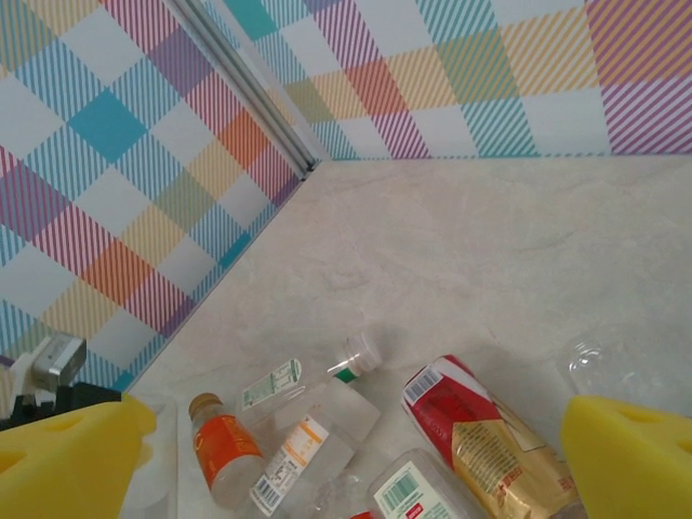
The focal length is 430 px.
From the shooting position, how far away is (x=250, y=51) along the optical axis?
75.8cm

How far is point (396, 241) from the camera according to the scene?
57.9 centimetres

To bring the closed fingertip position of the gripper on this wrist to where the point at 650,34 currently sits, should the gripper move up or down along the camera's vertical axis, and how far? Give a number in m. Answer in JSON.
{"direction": "up", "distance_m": 0.239}

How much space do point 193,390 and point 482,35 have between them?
0.59 m

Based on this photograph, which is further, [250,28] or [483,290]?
[250,28]

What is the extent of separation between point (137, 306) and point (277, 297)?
304mm

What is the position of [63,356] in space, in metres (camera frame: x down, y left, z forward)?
(0.083, 0.241, 0.365)

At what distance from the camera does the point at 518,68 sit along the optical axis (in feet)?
1.57

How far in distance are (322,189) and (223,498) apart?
1.762 ft

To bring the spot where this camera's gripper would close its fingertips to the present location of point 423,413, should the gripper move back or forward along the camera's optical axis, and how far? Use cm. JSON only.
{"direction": "forward", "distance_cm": 23.3}

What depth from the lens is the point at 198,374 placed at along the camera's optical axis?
0.62 metres

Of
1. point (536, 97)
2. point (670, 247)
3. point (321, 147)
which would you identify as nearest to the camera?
point (670, 247)

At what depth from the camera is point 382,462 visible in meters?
0.39

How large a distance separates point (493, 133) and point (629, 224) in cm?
22.6

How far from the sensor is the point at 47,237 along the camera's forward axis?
663 mm

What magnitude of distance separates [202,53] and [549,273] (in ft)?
2.29

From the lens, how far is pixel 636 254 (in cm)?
38.4

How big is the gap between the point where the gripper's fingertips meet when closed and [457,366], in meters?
0.27

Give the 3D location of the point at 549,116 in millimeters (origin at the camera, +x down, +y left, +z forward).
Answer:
(-172, -248, 500)

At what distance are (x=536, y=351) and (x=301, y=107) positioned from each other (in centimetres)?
61.8

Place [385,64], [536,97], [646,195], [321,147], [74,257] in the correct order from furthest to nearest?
[321,147], [74,257], [385,64], [536,97], [646,195]

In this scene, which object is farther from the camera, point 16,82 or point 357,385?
point 16,82

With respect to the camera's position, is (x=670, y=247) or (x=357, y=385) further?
(x=357, y=385)

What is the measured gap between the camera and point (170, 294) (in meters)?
0.81

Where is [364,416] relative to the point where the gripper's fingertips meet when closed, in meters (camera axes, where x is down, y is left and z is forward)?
(0.109, -0.021, 0.298)

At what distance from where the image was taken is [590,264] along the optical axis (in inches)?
15.80

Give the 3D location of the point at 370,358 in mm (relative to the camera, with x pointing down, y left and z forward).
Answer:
(98, -30, 429)
